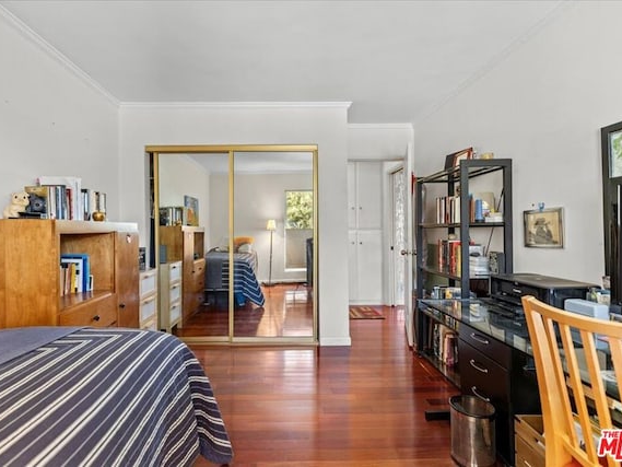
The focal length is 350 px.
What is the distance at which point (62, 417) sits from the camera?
913 millimetres

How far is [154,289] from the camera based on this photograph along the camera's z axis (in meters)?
3.50

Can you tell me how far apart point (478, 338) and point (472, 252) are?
1.00 meters

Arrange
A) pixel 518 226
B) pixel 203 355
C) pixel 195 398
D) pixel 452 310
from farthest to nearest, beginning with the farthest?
pixel 203 355 > pixel 518 226 > pixel 452 310 > pixel 195 398

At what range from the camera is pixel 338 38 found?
2489mm

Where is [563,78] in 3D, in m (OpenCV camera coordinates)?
(1.51, -0.93, 2.15)

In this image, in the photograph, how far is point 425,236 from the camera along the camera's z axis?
3.94 metres

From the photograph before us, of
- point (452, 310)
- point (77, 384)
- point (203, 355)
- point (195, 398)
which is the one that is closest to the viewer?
point (77, 384)

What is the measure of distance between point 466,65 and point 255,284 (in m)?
2.99

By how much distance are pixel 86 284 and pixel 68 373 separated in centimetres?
164

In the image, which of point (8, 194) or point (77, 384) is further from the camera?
point (8, 194)

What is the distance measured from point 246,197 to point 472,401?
286 centimetres

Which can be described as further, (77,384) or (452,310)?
(452,310)

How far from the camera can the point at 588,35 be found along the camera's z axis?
1986mm

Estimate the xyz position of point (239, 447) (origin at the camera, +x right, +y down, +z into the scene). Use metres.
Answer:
(-0.40, 1.21, 1.97)

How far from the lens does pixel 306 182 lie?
12.7 feet

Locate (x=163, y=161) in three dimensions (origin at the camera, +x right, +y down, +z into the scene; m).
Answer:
(-1.63, -0.79, 3.80)

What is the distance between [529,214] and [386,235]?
10.4ft

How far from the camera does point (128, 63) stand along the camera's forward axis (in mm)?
2803

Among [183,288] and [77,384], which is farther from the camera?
[183,288]

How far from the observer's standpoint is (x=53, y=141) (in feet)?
8.61

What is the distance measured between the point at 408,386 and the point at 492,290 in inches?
39.3

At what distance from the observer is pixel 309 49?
2628mm
